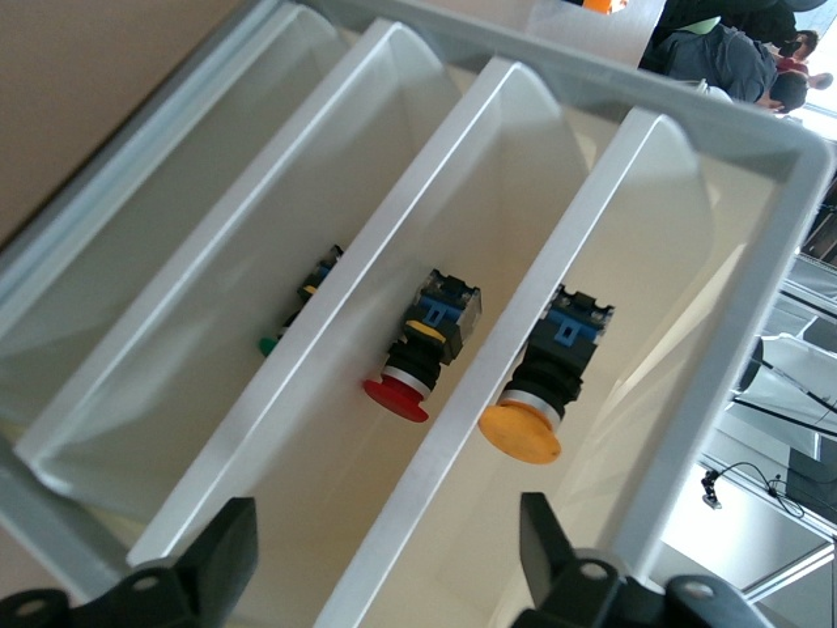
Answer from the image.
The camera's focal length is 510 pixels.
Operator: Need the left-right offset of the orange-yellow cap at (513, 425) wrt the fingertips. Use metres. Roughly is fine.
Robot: 0.05 metres right
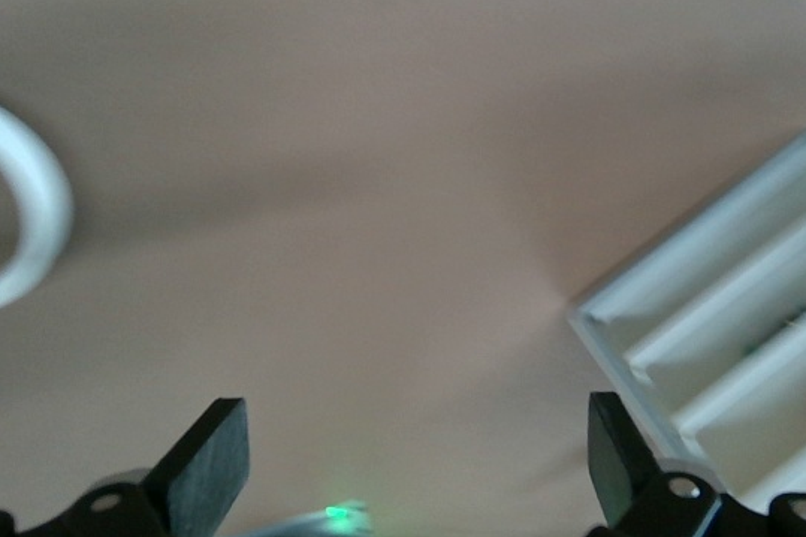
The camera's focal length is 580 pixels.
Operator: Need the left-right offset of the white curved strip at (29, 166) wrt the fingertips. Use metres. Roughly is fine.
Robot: 0.25 metres left
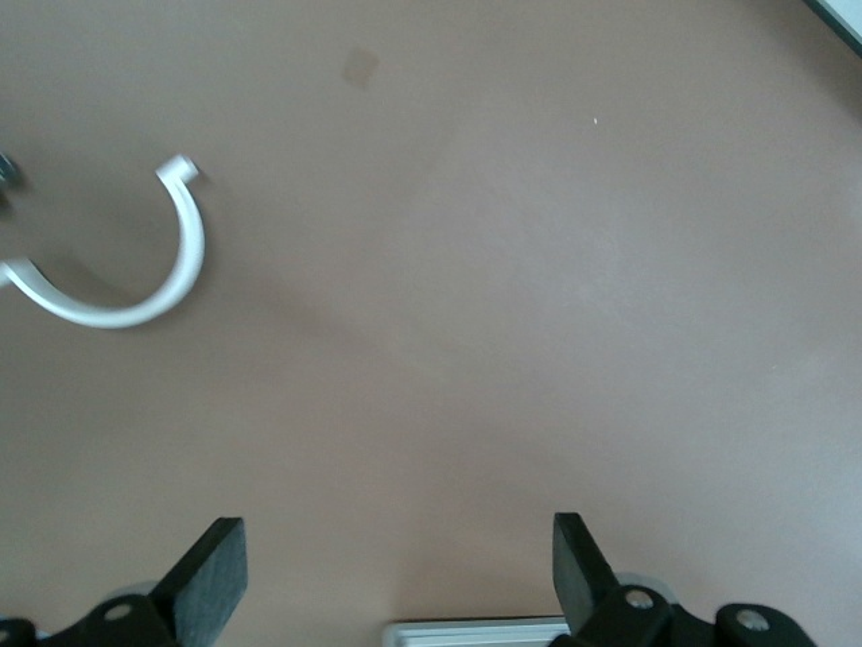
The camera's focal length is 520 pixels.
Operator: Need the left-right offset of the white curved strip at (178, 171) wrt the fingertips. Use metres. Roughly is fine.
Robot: 0.21 metres left
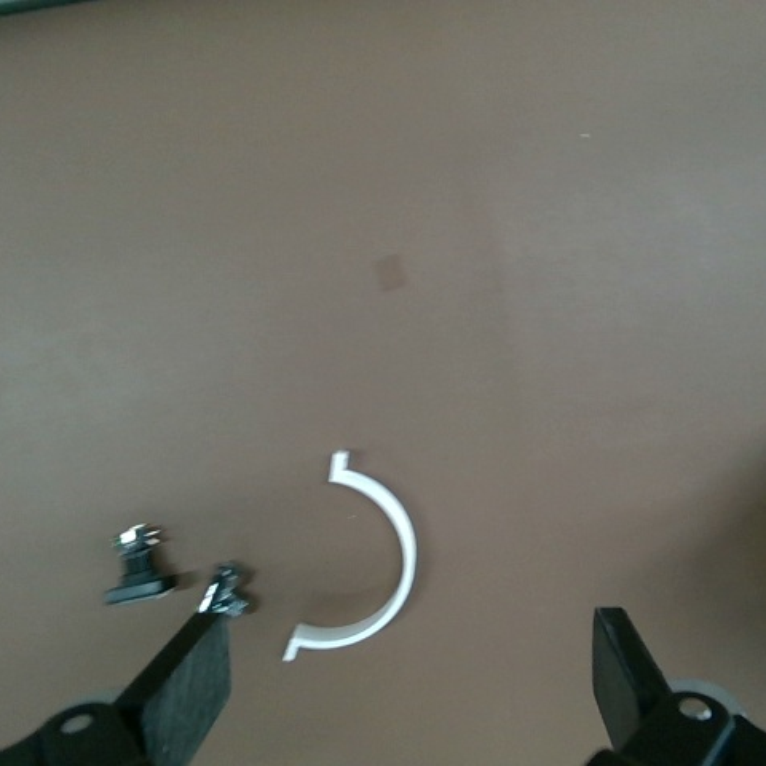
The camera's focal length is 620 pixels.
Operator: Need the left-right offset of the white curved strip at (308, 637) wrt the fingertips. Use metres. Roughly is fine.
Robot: 0.12 metres left
